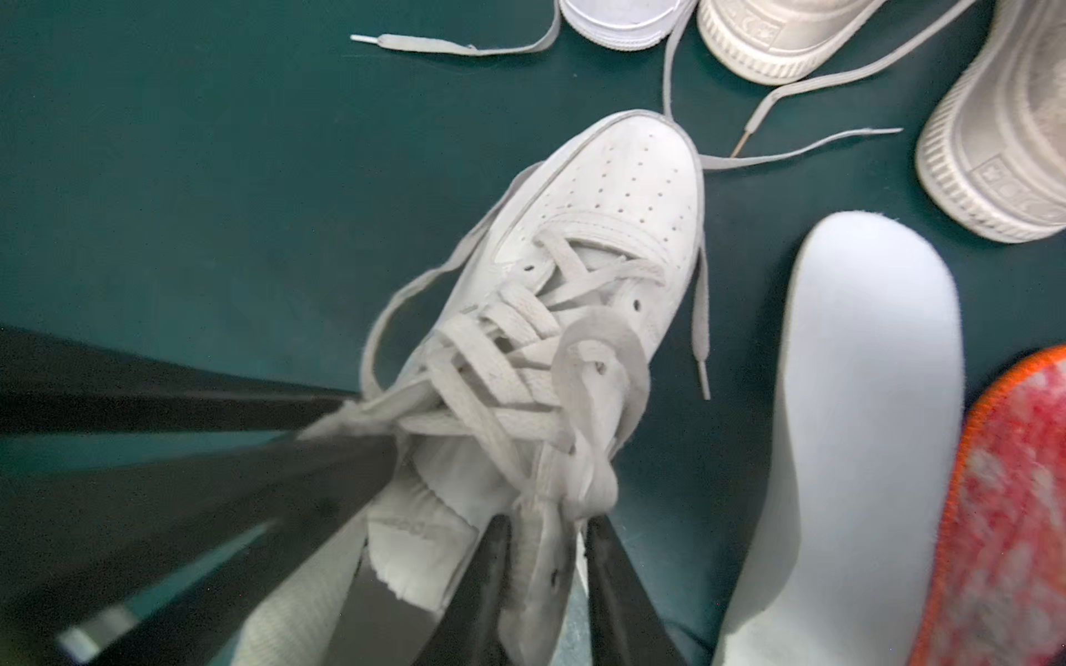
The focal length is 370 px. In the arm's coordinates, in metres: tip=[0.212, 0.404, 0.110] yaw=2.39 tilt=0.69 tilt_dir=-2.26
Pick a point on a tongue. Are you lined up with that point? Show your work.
Tongue: at (427, 519)
Spot straight below the gripper: (561, 543)
Gap right in the image: about -0.038 m
Gap up in the image: about 0.001 m
Image right, in the arm's axes = (cos(yaw), sin(yaw)) = (cos(2.39), sin(2.39)) = (-0.731, 0.683)
Image up, in the arm's axes = (-sin(yaw), cos(yaw)) = (-0.683, -0.731)
Move = gap right * image right + gap up * image up = -0.038 * (-0.731, 0.683) + 0.001 * (-0.683, -0.731) = (0.027, -0.027) m
New position = tip + move = (0.212, 0.404) + (0.027, -0.027) = (0.239, 0.377) m
Length of the move = sqrt(0.027^2 + (-0.027)^2) = 0.038 m
Lined up (within 0.02 m)? 0.038 >= 0.02, so no
